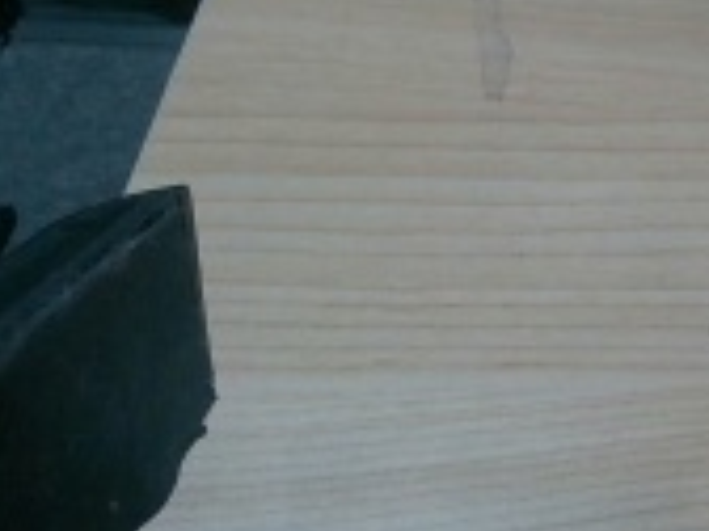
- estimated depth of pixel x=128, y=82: 124.5 cm
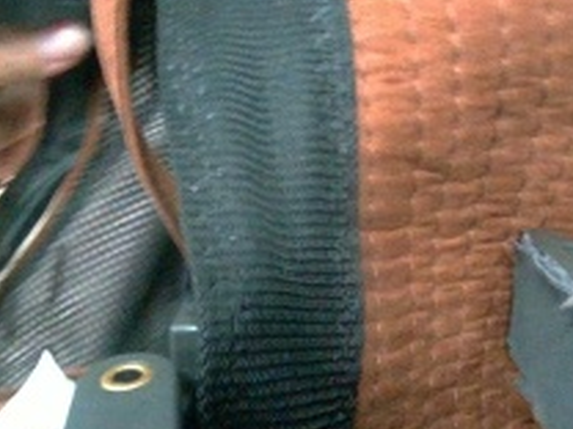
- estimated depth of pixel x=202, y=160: 8.6 cm
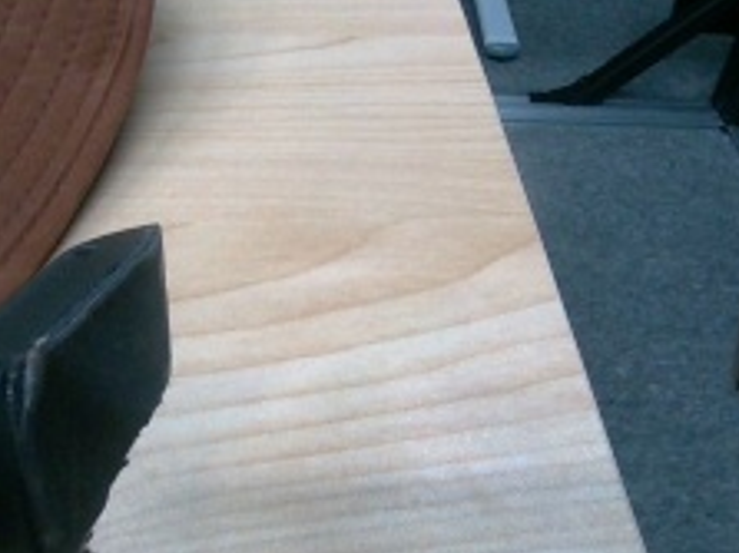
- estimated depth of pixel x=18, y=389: 6.4 cm
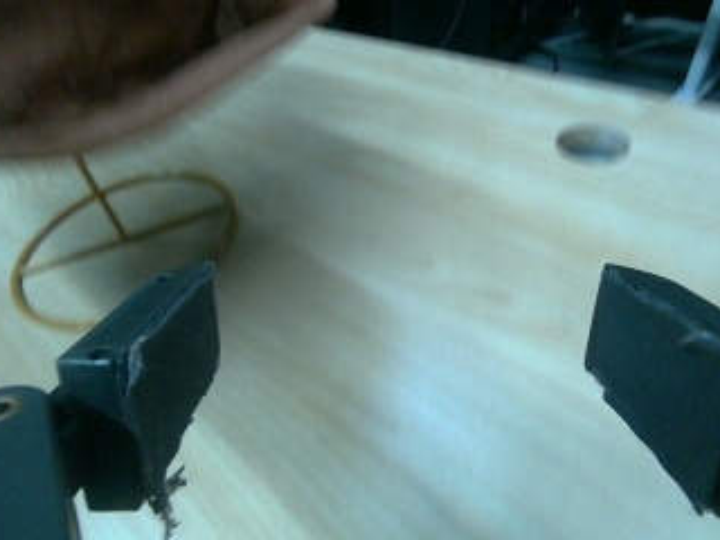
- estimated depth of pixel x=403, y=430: 21.8 cm
